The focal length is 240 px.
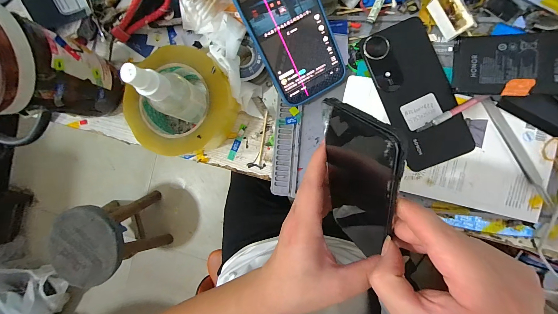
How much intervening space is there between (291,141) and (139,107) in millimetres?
177

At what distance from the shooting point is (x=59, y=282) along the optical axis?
99.6 centimetres

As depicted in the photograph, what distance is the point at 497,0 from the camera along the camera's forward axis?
266 millimetres

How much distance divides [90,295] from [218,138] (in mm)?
1282

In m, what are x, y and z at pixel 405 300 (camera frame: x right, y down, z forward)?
(0.085, 0.096, 0.164)

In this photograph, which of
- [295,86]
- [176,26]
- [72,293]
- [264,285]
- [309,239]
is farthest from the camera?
[72,293]

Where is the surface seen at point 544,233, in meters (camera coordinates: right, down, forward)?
(0.290, 0.084, 0.267)

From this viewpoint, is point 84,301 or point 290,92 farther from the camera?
point 84,301

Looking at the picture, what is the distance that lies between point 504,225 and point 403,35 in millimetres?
244

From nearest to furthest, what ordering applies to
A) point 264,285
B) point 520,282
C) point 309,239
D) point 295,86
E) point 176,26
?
1. point 520,282
2. point 309,239
3. point 264,285
4. point 295,86
5. point 176,26

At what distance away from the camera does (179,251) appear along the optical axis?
3.592 ft

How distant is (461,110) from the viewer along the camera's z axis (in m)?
0.268

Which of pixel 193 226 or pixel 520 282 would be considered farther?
pixel 193 226

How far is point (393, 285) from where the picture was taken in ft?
0.556

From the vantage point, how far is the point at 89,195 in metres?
1.079

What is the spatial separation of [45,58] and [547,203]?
20.46 inches

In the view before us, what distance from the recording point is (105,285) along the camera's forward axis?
111.3cm

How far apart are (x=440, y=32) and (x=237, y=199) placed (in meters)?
0.548

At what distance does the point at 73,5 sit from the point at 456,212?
1.789 feet

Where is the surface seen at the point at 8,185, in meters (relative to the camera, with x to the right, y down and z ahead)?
(-1.126, 0.120, 1.024)

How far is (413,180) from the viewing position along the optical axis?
0.907 feet

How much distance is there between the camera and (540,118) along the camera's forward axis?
0.861 ft
